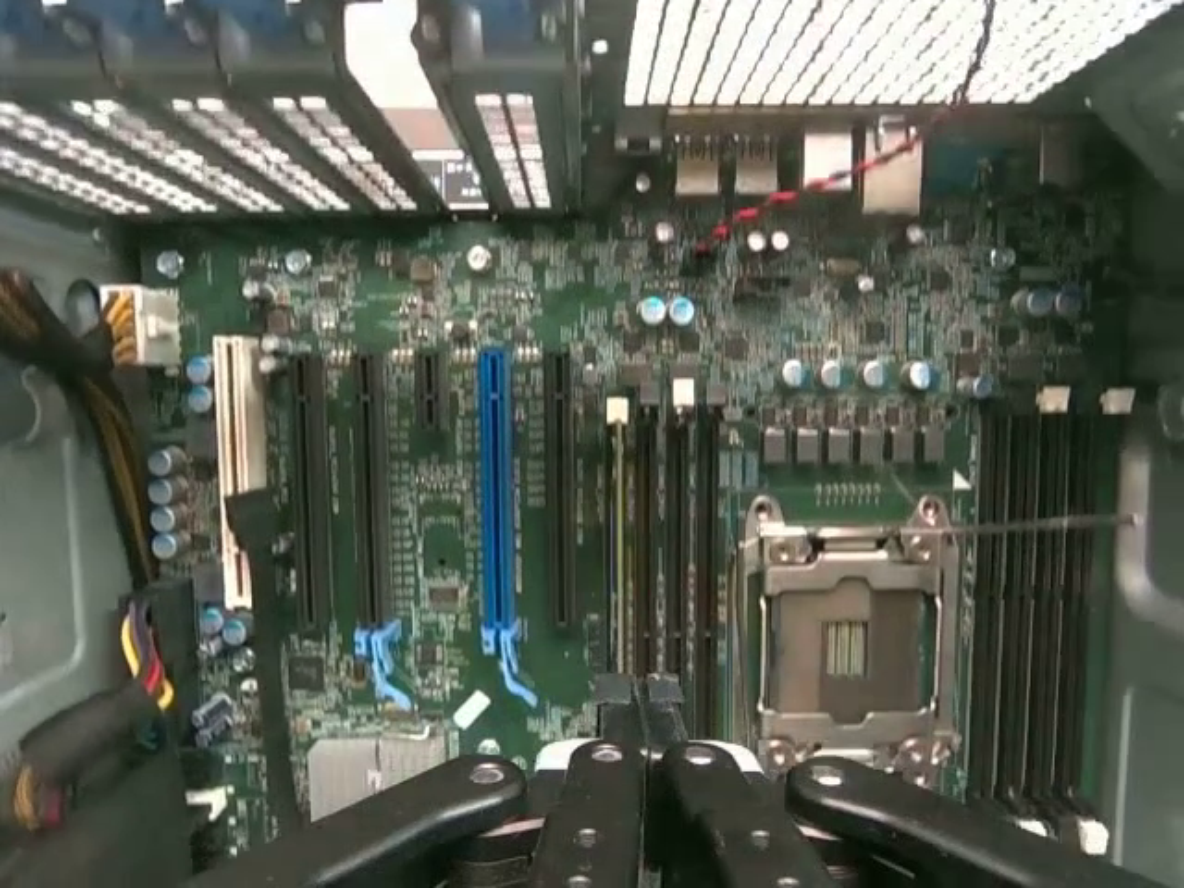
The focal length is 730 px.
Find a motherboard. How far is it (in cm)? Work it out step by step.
Location: (561, 454)
Edge pixels: (155, 542), (1067, 490)
Size in the image = sqrt((1067 - 155)^2 + (542 - 490)^2) = 913 px
True size: about 30.0 cm
Distance = focal length * true size / size in the image = 730 * 30.0 / 913 = 24.0 cm
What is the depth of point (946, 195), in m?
0.235
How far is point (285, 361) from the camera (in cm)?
23.2
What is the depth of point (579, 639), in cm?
24.6
